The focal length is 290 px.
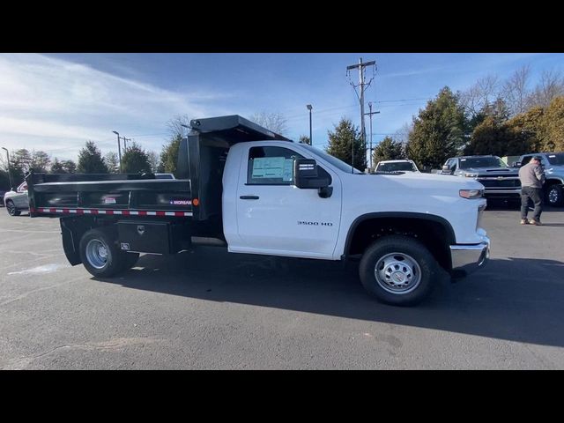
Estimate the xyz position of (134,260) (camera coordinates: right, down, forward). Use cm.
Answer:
(-277, 92, 549)

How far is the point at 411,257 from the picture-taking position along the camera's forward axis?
3.65 metres

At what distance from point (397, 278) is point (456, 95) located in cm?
3718

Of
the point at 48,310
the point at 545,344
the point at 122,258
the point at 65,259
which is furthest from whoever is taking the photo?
the point at 65,259

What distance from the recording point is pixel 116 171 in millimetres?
47094

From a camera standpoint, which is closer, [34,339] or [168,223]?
[34,339]

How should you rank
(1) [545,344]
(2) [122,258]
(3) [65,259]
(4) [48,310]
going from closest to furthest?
1. (1) [545,344]
2. (4) [48,310]
3. (2) [122,258]
4. (3) [65,259]

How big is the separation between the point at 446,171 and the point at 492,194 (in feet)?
7.07

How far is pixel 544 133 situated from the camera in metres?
22.4

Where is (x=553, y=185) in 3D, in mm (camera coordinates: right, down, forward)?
(10293, -984, 11062)

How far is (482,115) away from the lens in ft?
97.9

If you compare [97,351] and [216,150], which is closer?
[97,351]

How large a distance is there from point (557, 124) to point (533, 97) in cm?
1633

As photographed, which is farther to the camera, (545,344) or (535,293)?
(535,293)

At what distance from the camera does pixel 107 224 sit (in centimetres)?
529

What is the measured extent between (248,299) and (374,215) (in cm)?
206

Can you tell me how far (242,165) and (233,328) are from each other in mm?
2258

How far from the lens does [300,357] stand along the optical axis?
274cm

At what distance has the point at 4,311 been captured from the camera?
155 inches

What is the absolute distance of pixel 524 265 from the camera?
5.13 m

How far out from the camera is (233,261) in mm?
5879

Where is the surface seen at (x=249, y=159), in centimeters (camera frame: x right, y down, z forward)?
(-48, -78, 434)

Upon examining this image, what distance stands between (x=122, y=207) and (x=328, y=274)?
3.61 meters
